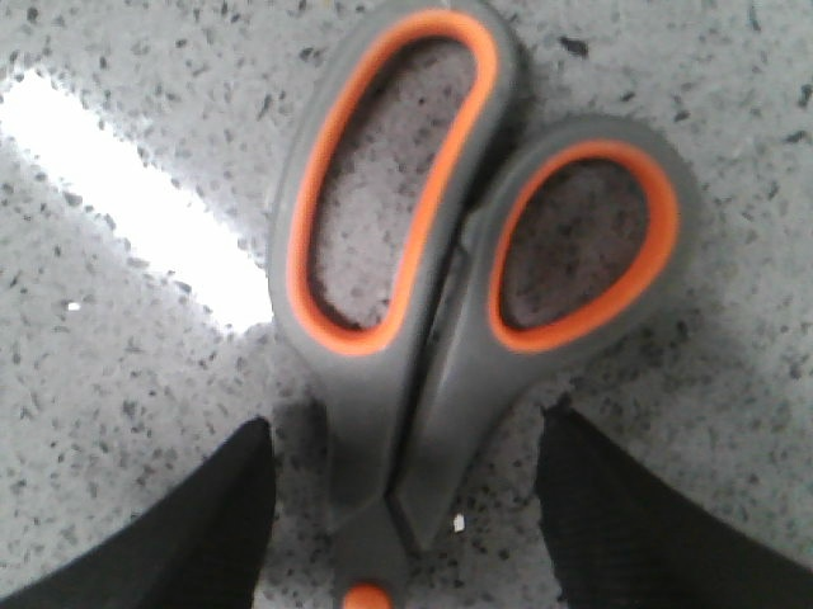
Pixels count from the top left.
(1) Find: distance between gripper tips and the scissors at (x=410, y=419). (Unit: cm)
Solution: 0.8
